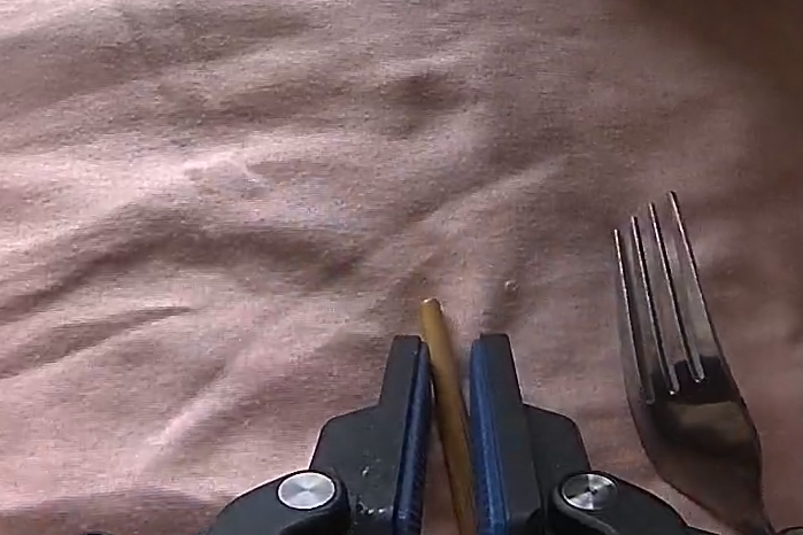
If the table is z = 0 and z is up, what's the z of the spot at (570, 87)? Roughly 0.0 centimeters.
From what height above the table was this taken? Roughly 12.3 centimeters.
